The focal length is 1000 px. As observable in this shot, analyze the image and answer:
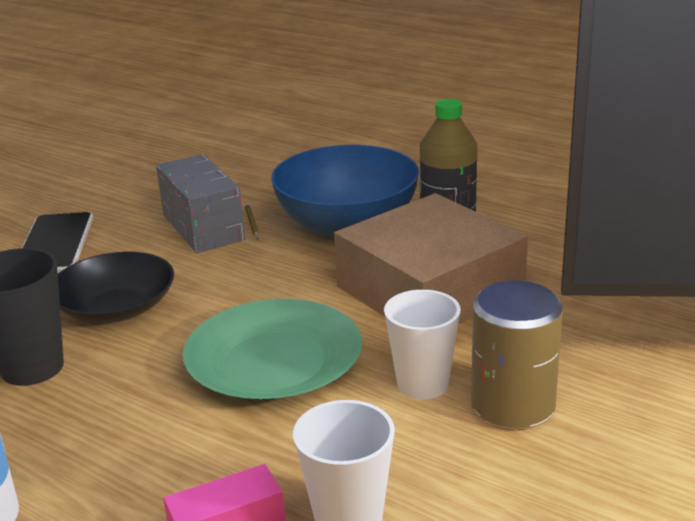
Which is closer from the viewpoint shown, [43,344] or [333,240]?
[43,344]

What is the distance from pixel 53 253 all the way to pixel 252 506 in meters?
0.532

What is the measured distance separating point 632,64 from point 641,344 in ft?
1.073

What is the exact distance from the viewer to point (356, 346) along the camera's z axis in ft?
3.109

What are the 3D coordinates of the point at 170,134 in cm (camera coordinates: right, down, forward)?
(-26.6, -19.0, 150.7)

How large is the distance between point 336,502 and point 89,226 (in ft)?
2.069

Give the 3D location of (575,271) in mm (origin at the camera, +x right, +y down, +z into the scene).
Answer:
(188, 9, 826)

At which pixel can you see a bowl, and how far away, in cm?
(343, 185), 126.3 cm

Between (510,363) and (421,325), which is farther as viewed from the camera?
(421,325)

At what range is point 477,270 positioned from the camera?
996 millimetres

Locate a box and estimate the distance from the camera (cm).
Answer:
(201, 202), 114.2 cm

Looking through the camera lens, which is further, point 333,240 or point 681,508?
point 333,240

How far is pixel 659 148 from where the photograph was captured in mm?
768

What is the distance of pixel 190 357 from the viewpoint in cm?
94.5

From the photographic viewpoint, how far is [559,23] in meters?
1.929

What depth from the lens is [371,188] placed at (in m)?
1.255

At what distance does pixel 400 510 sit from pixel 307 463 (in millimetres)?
106

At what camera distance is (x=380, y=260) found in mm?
1000

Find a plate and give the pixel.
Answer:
[272, 348]

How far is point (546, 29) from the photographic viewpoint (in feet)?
6.240
